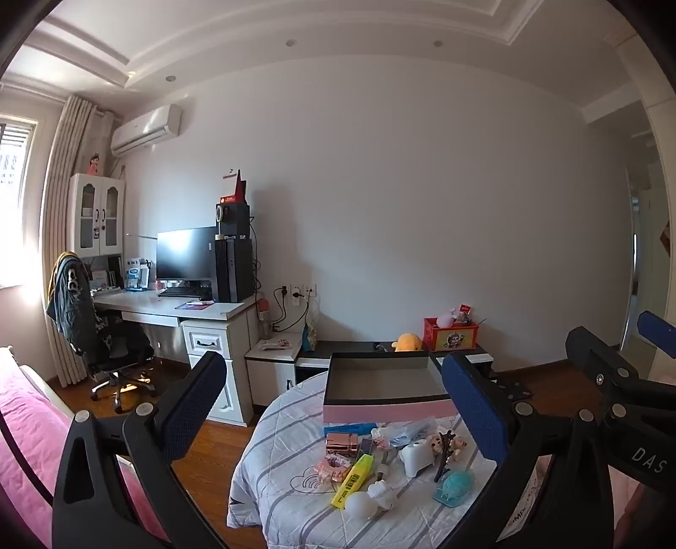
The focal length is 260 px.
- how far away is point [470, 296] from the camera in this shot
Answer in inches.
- 63.7 in
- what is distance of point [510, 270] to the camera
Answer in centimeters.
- 157.3 cm
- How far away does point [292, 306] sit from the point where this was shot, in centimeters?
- 170.6 cm
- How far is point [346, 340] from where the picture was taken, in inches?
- 67.5 in
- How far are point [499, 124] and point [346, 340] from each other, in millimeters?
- 2041 mm
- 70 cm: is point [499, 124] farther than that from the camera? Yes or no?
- yes
